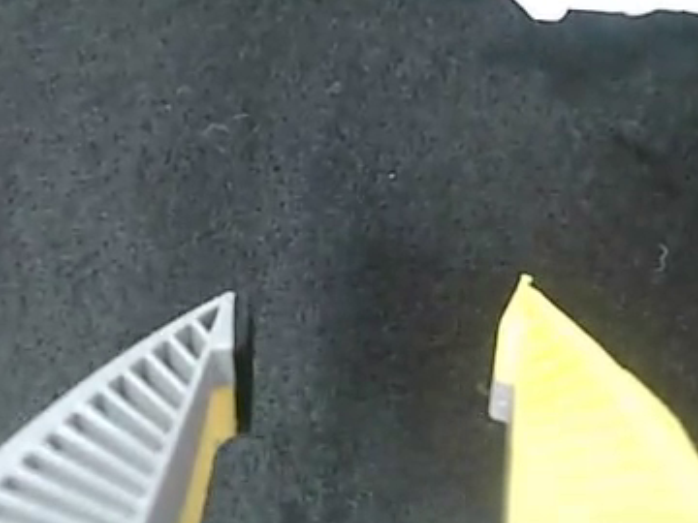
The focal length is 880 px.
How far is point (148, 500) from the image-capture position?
0.089m

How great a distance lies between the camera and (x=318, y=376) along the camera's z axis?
155 millimetres

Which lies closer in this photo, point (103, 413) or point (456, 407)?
point (103, 413)

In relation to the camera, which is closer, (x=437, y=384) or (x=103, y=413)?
(x=103, y=413)

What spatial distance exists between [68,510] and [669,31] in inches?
4.76

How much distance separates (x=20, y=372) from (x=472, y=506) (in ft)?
0.268

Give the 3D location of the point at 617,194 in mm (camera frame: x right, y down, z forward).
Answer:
(45, -11, 152)

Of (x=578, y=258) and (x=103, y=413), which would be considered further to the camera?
(x=578, y=258)

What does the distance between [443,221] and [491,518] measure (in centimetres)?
5.1

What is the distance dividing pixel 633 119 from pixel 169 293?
8.5 centimetres

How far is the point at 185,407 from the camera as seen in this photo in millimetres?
103

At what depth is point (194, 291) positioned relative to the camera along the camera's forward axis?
0.154 meters

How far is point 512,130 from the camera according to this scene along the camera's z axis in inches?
5.98

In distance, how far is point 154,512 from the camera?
0.089 meters

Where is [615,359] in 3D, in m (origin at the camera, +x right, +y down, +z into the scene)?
(0.045, 0.016, 0.154)

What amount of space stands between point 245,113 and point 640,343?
78 mm

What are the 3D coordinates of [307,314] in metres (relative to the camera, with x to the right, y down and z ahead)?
(-0.007, 0.009, 0.154)

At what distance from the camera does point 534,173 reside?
152 mm

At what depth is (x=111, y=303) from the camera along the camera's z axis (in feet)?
0.507

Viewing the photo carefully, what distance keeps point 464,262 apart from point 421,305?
1.0 centimetres

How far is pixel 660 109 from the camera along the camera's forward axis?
0.497 ft
